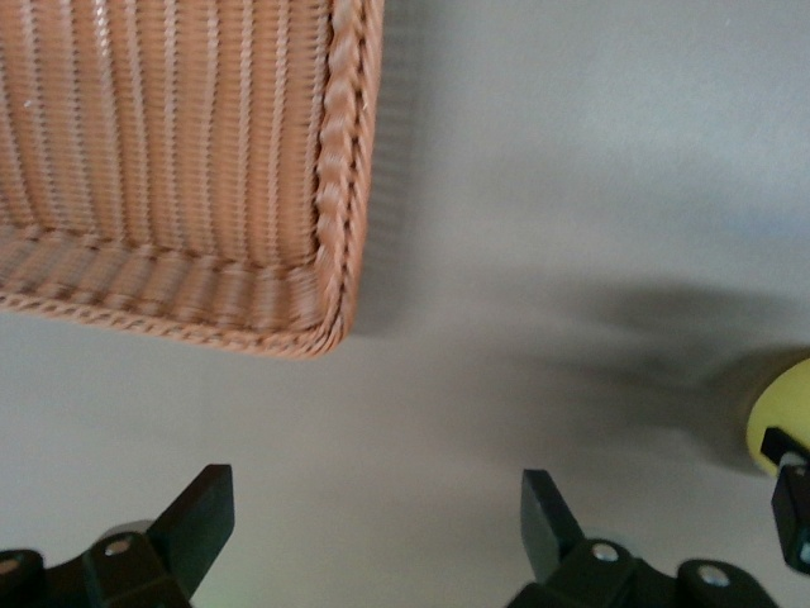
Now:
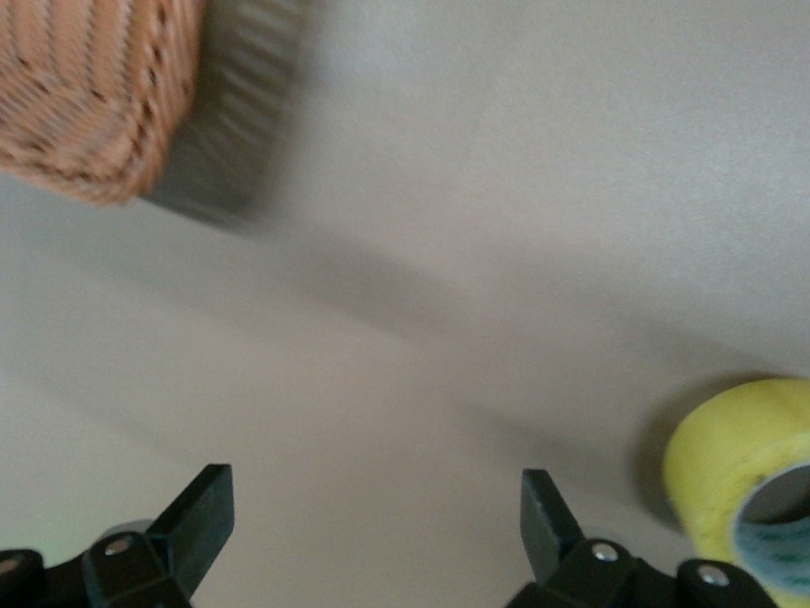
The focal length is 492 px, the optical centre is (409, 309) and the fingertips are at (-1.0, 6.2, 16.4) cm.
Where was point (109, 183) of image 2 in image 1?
[316, 341]
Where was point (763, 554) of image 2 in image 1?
out of view
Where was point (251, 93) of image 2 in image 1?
[375, 236]
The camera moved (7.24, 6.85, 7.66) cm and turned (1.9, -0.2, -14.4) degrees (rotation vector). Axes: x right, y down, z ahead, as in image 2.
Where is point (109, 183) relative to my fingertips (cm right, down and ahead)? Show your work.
Match in image 1: (316, 341)
Lens distortion: small
With the camera's turn undone = (316, 341) rotated by (-1.9, 0.2, 14.4) degrees = (311, 333)
Shift in x = 311 - 109 = 202 px
Pixels from centre = 311 - 409 = -98 px
Depth = (focal length * move right - pixels from centre * move ahead) / shift = (492 * 7.24 - (-98) * 7.66) / 202 = (3562.08 - (-750.68)) / 202 = 4312.76 / 202 = 21.4 cm
Right of the camera = (x - centre x) * depth / focal length = (109 - 409) * 21.4 / 492 = -13.0 cm
Down from the camera = (y - centre y) * depth / focal length = (183 - 309) * 21.4 / 492 = -5.5 cm
Offset = (right, down, depth) - fingertips = (-13.0, -5.5, 21.4) - (-1.0, 6.2, 16.4) = (-12.0, -11.7, 5.0) cm
Is that point where the fingertips would close? no
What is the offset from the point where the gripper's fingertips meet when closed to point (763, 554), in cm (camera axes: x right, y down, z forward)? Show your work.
Match in image 1: out of view, so can't triangulate
Depth by eye: about 25.4 cm
Right of the camera: about 18.5 cm
Down from the camera: about 12.8 cm
Offset = (right, down, depth) - fingertips = (18.5, 12.8, 25.4) - (-1.0, 6.2, 16.4) = (19.5, 6.6, 9.0) cm
Is that point where the fingertips would close? no
